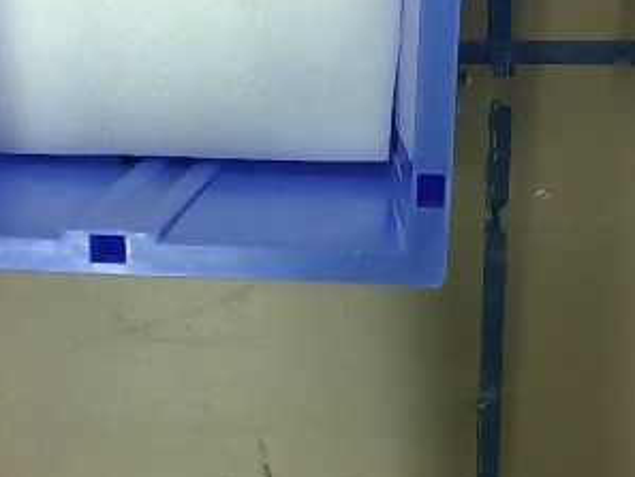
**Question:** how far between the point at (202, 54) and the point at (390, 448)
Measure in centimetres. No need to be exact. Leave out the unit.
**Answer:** 20

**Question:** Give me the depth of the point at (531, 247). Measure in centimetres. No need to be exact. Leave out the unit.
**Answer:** 43

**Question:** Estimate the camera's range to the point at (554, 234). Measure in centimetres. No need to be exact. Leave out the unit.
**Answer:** 43

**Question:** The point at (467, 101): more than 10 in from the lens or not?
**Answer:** yes

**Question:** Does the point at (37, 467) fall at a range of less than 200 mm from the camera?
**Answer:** no

